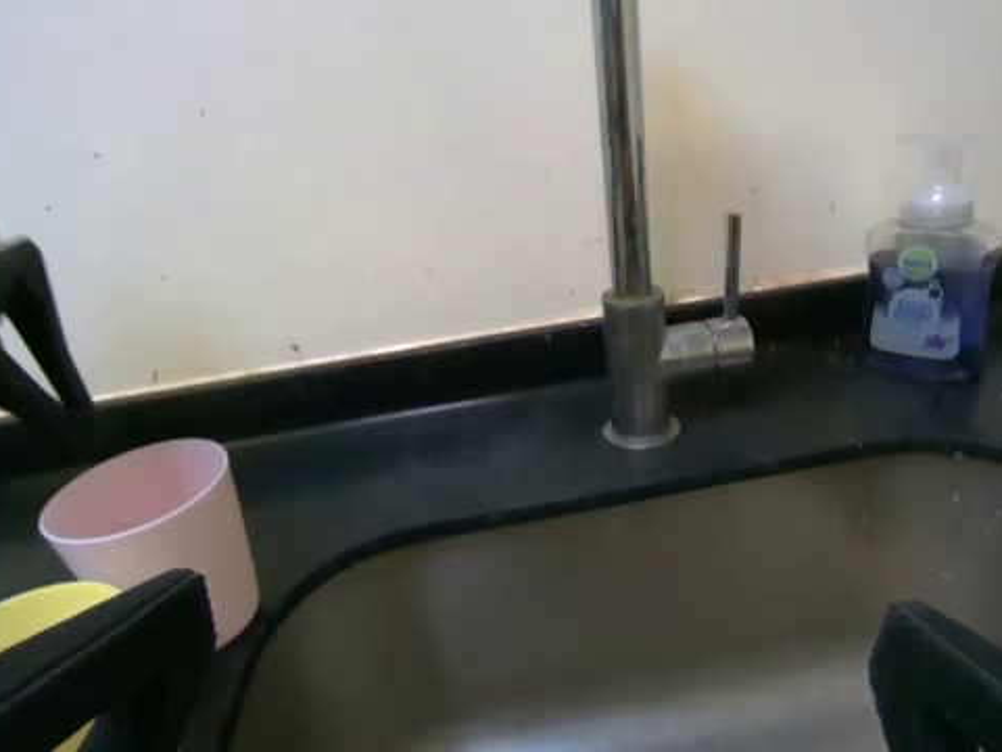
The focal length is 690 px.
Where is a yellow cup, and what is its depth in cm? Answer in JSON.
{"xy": [17, 617], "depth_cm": 23.7}
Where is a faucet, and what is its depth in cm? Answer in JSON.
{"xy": [654, 354], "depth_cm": 42.1}
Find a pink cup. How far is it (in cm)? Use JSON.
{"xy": [115, 512], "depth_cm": 32.1}
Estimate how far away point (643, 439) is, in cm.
44.0
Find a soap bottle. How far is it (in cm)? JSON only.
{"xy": [932, 249], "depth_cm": 45.5}
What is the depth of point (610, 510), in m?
0.406
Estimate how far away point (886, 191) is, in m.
0.518
